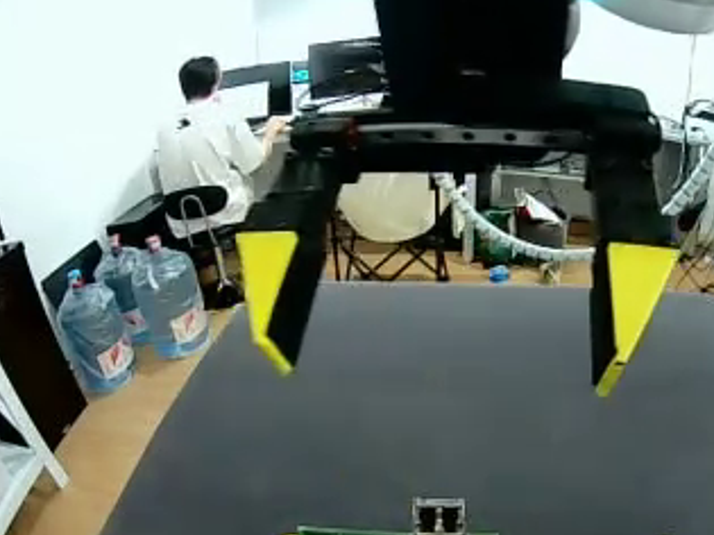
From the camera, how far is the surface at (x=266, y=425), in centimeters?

approx. 39.9 centimeters

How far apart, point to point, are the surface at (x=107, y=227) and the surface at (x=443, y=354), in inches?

approx. 87.5 inches

